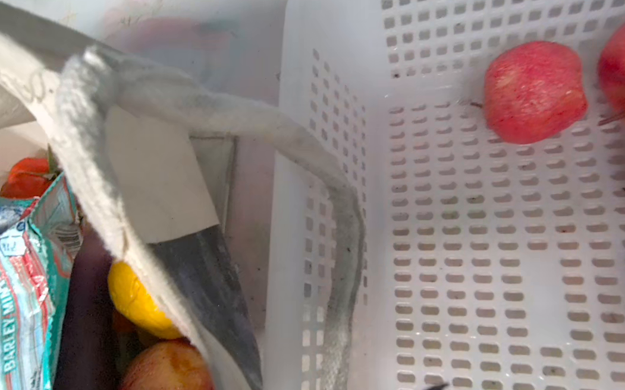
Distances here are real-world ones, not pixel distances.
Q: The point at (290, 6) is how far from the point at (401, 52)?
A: Around 3.5 inches
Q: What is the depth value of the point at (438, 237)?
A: Around 10.8 inches
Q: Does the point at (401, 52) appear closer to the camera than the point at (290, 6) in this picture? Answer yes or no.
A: No
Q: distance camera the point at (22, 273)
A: Around 6.5 inches
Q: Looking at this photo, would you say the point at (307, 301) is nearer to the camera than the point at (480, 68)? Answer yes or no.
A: Yes
